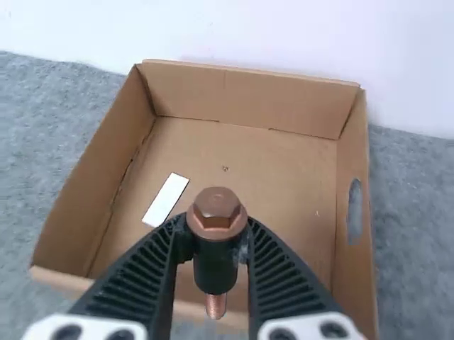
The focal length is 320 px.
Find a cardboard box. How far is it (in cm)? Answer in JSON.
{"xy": [241, 106], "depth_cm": 30.3}
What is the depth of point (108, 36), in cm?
33.2
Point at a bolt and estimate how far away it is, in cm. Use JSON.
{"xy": [216, 211], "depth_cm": 11.3}
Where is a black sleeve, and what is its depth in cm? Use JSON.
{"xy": [213, 268], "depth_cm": 12.3}
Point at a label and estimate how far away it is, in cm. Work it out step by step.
Position in the image: (164, 199)
Opposite edges: (149, 225), (181, 175)
Size in the image = √((181 − 149)² + (225 − 175)²) = 59 px
True size ≈ 5.3 cm
Distance from the camera = focal length × true size ÷ size in the image = 320 × 5.3 ÷ 59 = 28.7 cm
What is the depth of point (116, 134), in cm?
27.2
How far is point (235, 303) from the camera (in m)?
0.238
